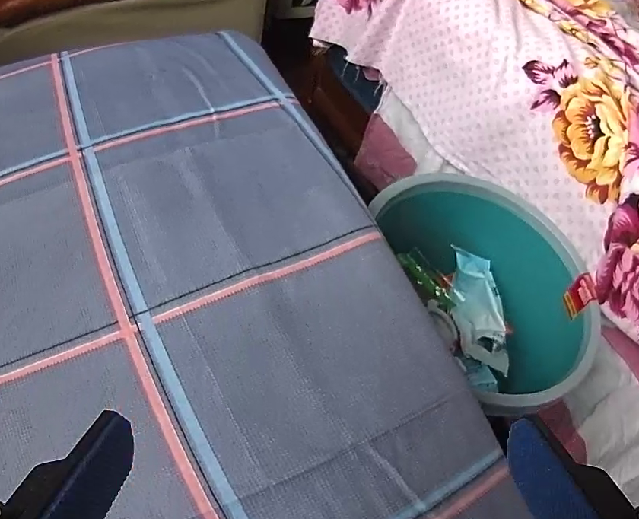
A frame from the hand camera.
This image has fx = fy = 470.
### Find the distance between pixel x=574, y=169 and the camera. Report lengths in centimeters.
40.1cm

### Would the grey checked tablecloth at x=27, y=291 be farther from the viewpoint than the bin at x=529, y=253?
No

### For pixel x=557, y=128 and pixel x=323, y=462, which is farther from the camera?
Pixel x=557, y=128

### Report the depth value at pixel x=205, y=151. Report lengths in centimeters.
32.4cm

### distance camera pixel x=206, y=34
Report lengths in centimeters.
43.6cm

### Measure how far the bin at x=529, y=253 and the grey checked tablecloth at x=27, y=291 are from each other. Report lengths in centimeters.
44.6cm

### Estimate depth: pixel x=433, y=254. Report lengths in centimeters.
49.8cm

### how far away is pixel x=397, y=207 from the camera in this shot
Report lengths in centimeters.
42.7cm

